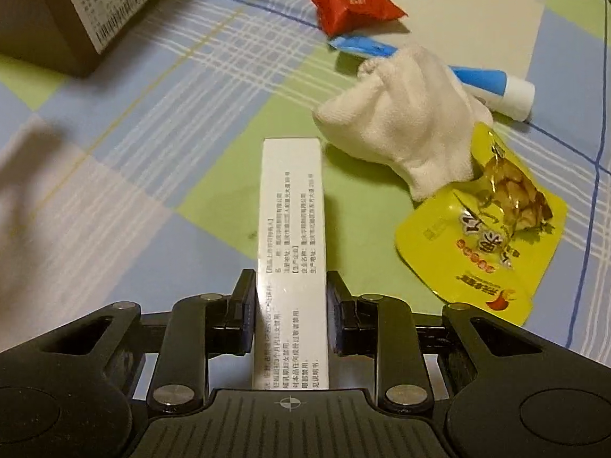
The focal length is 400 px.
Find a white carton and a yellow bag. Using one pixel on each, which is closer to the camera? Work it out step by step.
White carton: pixel (291, 341), depth ≈ 11.9 cm
Yellow bag: pixel (481, 243), depth ≈ 18.6 cm
Comparison: 11.9 < 18.6
Closer: white carton
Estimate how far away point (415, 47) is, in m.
0.20
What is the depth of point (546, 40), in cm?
28.3
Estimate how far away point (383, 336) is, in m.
0.08
